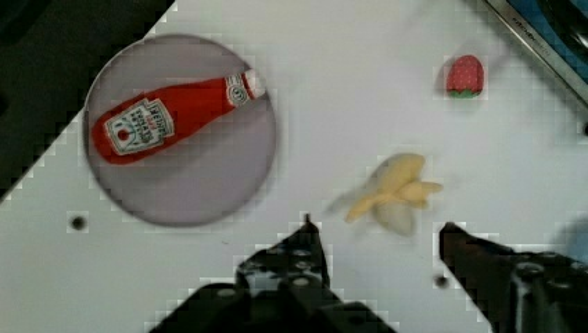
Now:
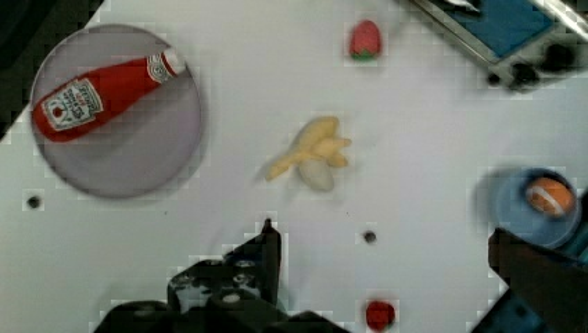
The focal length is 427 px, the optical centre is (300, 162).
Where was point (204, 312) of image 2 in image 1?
on the gripper
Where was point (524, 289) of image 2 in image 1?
on the gripper
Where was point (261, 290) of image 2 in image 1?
on the gripper
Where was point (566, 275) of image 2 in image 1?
on the gripper
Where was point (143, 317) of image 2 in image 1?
on the gripper
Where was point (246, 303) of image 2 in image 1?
on the gripper
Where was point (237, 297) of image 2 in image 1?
on the gripper
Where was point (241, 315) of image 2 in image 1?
on the gripper
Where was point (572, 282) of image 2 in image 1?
on the gripper
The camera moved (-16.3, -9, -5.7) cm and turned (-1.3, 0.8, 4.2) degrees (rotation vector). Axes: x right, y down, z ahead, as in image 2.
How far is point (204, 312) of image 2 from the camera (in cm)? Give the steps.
Same point in image 1: it moves with the camera, so can't triangulate
Depth by eye ≈ 10.3 cm
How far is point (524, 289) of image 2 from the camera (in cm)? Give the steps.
Same point in image 1: it moves with the camera, so can't triangulate
Depth by eye ≈ 14.3 cm
